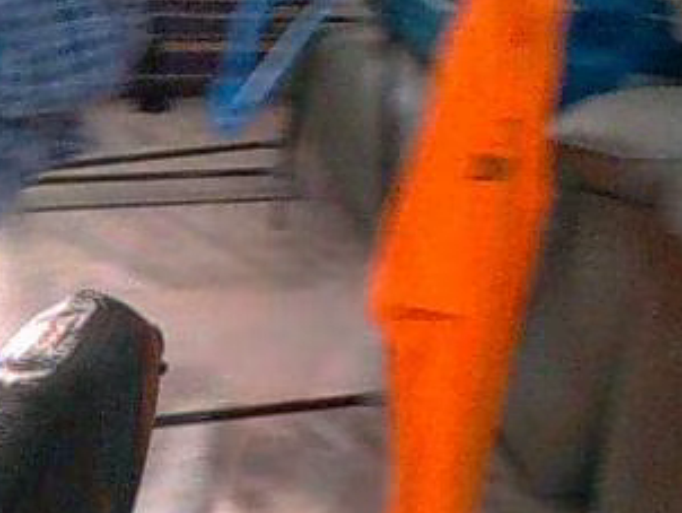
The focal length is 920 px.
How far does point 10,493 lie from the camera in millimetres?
65

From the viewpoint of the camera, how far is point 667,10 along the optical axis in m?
1.04

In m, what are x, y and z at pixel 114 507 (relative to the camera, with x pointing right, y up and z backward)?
(-0.022, -0.024, -0.087)

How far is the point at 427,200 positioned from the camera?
614 mm

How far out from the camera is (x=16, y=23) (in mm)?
604

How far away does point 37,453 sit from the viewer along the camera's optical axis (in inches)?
2.73

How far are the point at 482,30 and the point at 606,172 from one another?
0.33 m

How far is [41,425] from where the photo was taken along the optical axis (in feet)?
0.23

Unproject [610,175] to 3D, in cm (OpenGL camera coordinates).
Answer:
(26.4, 7.9, -90.5)

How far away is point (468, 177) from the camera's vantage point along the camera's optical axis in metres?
0.63

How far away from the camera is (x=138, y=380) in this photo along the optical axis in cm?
9.4

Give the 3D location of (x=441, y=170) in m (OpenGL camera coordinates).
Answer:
(0.067, 0.057, -0.617)

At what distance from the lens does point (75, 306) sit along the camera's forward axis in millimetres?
92
